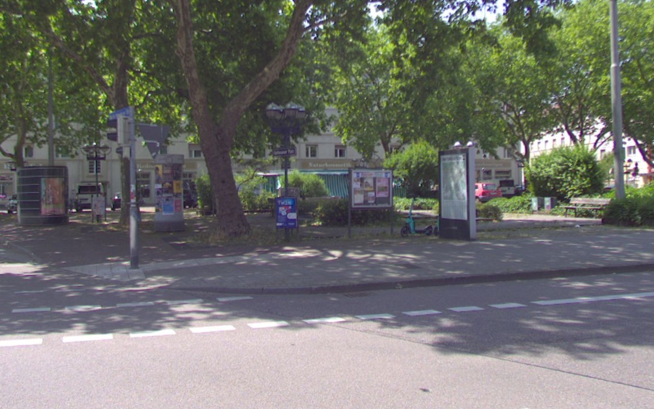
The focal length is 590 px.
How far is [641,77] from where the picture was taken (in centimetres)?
5361

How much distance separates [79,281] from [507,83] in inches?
1789

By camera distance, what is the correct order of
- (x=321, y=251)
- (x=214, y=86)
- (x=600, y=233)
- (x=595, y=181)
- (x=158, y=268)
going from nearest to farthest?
(x=158, y=268) → (x=321, y=251) → (x=600, y=233) → (x=214, y=86) → (x=595, y=181)

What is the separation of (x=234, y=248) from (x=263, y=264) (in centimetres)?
385

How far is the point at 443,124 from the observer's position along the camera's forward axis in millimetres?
48409

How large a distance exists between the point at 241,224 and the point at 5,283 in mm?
8121

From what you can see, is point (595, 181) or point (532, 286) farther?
point (595, 181)

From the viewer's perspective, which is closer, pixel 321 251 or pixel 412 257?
pixel 412 257

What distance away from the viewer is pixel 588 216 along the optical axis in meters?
25.9

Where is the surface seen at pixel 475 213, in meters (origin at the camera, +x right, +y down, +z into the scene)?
(3.84, 0.21, 15.73)

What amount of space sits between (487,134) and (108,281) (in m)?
39.5

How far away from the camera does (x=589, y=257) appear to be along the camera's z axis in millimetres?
12888

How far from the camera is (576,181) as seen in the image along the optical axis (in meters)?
27.0

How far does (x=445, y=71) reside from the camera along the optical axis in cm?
2297

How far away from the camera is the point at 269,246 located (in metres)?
16.0

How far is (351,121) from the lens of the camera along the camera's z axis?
57645 mm

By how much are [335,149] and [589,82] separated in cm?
2862

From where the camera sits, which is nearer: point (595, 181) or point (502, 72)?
point (595, 181)

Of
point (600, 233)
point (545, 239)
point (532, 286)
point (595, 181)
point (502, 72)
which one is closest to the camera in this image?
point (532, 286)

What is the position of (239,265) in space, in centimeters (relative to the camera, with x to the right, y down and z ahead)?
(-184, 123, 1217)

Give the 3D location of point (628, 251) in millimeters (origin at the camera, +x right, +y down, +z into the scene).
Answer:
(6824, 1012, 14098)

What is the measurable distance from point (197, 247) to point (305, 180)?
18.4m

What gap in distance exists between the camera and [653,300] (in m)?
8.75
